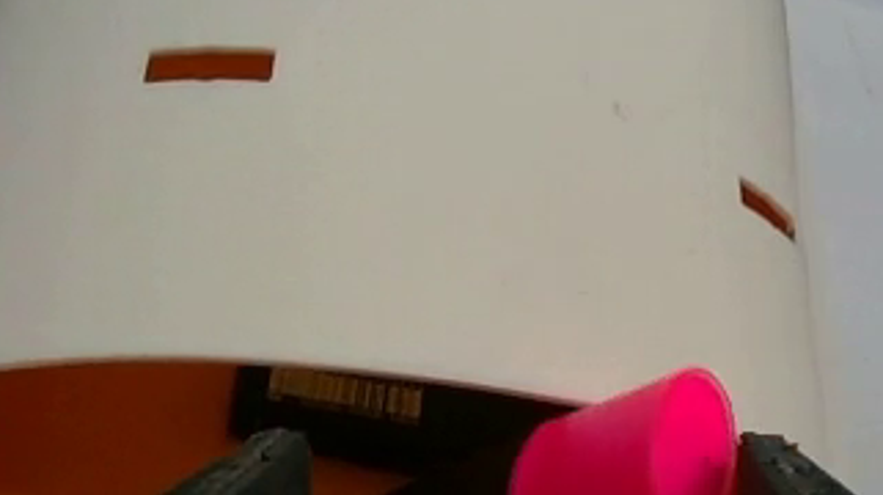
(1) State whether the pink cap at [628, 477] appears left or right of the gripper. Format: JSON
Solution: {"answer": "right"}
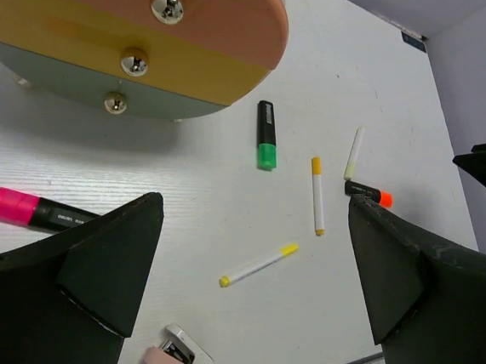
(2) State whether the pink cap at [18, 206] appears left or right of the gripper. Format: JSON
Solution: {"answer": "left"}
